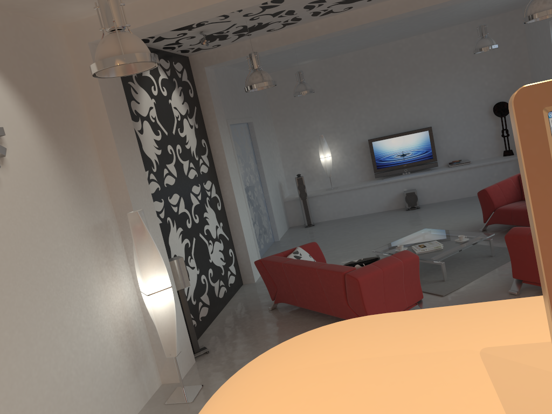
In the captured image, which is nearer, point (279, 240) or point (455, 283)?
point (455, 283)

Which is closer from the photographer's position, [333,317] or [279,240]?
[333,317]

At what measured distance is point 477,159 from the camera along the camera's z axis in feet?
33.9

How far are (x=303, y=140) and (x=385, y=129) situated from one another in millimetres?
1853

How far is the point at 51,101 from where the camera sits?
12.9 feet

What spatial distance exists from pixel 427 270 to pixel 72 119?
4.56m

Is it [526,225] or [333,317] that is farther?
[526,225]

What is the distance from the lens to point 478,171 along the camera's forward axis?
9819mm

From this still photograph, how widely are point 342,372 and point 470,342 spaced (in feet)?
0.79

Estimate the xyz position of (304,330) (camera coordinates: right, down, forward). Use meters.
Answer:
(0.31, 1.36, 5.29)

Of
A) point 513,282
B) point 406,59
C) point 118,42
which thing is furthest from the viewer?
point 406,59

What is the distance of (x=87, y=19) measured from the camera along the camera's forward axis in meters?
4.17

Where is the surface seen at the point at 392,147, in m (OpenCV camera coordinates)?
(2.54, -1.29, 10.45)

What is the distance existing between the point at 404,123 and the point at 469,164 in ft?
5.35

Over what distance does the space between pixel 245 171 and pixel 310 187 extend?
2859 millimetres

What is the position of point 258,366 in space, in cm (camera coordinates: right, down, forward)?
(-4, 37, 110)

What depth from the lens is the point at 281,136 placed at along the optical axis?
1120 centimetres

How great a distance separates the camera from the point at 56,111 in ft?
13.0

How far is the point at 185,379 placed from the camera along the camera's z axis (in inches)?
187

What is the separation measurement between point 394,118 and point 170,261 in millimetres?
7143

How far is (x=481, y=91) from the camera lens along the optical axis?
10.0 meters

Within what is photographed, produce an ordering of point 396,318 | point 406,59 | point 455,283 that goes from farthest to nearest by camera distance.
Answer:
point 406,59 > point 455,283 > point 396,318

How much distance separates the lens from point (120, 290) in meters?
4.38
